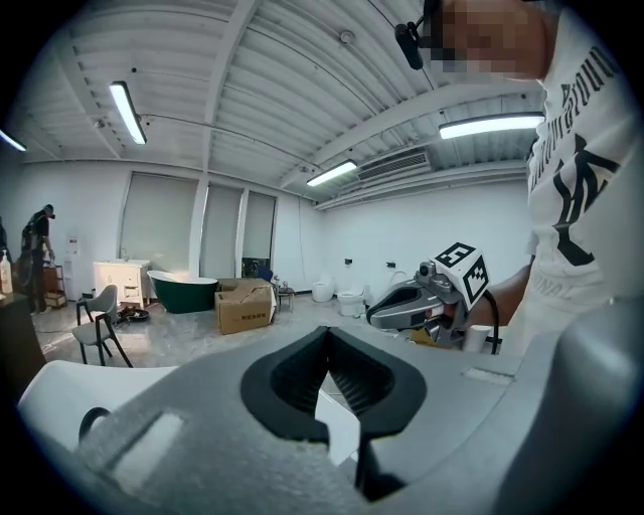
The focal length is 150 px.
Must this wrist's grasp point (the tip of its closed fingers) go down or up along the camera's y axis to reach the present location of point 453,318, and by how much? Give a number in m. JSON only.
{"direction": "down", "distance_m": 0.040}

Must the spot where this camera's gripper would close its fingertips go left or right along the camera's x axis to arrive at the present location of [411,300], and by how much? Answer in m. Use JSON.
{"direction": "right", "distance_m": 0.123}

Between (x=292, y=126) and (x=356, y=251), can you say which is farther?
(x=356, y=251)

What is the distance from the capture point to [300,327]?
235.4cm

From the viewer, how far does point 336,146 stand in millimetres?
2026

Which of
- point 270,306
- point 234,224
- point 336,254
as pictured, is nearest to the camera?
point 270,306

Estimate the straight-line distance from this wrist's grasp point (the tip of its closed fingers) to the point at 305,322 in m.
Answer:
2.716

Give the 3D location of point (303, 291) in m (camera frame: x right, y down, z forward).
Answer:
(-0.578, 1.077, 4.406)

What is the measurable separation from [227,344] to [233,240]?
2.420 m

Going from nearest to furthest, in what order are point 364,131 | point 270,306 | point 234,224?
1. point 364,131
2. point 270,306
3. point 234,224

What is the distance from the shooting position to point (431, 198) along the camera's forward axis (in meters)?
2.455

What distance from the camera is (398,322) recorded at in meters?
0.191

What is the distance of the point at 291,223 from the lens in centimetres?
414.3

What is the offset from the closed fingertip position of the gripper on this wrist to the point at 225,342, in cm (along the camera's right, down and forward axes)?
(-127.0, 109.0, 151.3)

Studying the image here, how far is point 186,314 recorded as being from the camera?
2044 mm

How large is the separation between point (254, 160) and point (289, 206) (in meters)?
1.613

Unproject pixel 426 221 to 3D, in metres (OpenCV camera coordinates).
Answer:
(1.966, -0.633, 2.544)

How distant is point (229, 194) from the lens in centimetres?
316.4

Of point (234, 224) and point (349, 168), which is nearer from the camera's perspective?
point (349, 168)

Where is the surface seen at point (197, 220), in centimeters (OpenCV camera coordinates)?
(-268.9, -73.6, 268.9)

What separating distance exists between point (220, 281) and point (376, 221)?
11.648ft

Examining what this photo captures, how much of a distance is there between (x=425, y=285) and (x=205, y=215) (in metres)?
3.947

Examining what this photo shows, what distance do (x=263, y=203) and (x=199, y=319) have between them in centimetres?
297.0

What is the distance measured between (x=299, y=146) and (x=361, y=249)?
102.37 inches

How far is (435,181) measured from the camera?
203.2 centimetres

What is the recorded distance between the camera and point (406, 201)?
284.8 centimetres

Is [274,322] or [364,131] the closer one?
[364,131]
